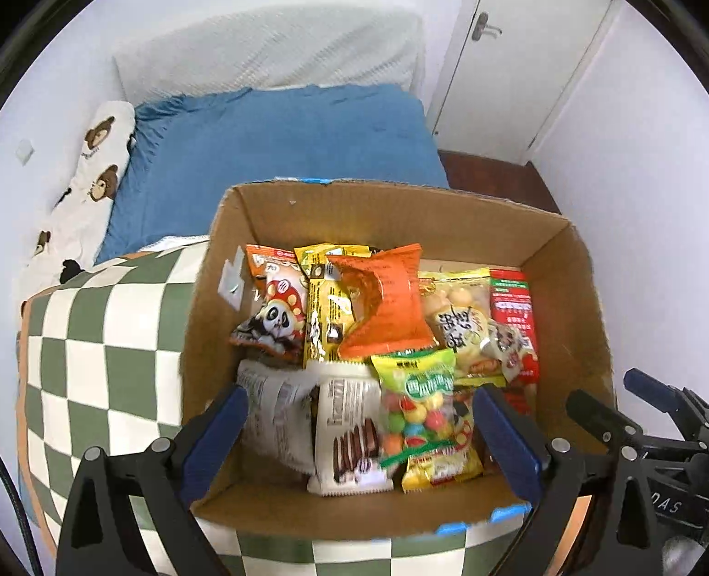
Query: From the camera's point of view, which is nearer: point (450, 364) or point (434, 97)?
Result: Point (450, 364)
Query: At what distance from the camera does point (281, 277) appear in centimetres?
Result: 23.8 centimetres
Query: How do point (168, 376) and point (491, 141) compare, which is closer to the camera?
Result: Point (168, 376)
Query: what depth is point (415, 484) at
(Unit: centimetres)
Result: 19.5 centimetres
Query: How far is point (351, 195) from where the picture was taken in centimetres?
Result: 21.8 centimetres
